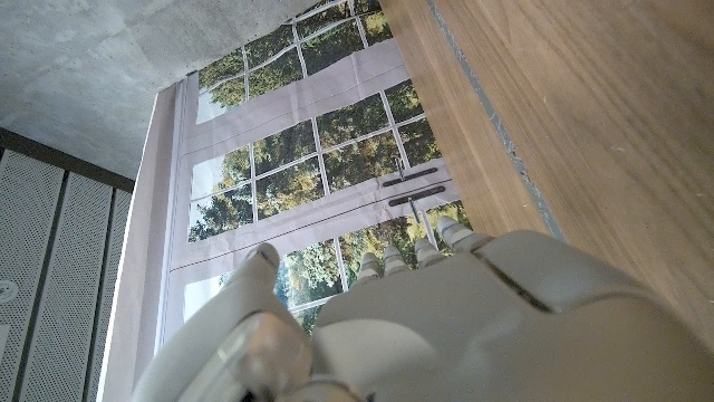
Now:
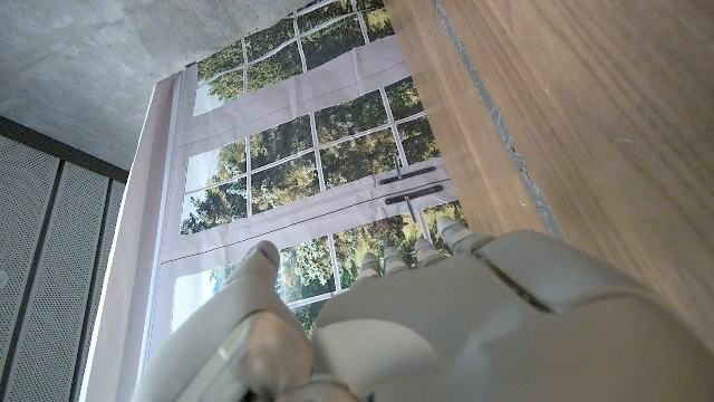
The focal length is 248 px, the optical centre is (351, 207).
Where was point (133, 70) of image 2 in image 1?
[135, 80]
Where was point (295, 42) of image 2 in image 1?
[294, 48]
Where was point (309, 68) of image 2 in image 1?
[309, 73]
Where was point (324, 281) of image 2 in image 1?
[331, 284]
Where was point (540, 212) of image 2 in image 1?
[541, 213]
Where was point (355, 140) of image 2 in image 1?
[357, 143]
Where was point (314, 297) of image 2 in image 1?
[321, 299]
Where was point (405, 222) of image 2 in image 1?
[409, 223]
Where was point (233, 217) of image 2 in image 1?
[240, 222]
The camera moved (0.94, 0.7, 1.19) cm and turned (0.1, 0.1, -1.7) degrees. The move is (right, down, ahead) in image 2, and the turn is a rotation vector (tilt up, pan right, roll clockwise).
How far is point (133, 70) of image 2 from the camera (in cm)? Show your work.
Same point in image 1: (135, 80)
Lens distortion: small, but non-square pixels can throw off triangulation
Estimated depth ~ 97.2 cm
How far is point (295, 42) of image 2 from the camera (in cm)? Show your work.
Same point in image 1: (294, 48)
Lens distortion: small, but non-square pixels can throw off triangulation
Estimated depth ~ 81.3 cm
